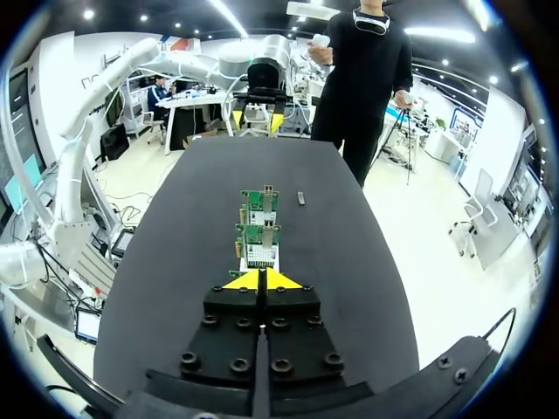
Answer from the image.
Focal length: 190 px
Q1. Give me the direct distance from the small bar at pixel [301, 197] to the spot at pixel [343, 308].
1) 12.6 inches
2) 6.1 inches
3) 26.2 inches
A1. 1) 12.6 inches

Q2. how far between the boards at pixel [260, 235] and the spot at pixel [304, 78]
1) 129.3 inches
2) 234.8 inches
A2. 2) 234.8 inches

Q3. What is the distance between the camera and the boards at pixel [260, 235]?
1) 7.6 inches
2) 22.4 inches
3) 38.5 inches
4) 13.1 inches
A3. 1) 7.6 inches

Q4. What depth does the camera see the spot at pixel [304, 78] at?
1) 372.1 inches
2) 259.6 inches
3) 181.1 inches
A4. 3) 181.1 inches

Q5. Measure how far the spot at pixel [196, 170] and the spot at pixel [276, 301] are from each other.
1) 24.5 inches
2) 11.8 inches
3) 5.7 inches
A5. 1) 24.5 inches

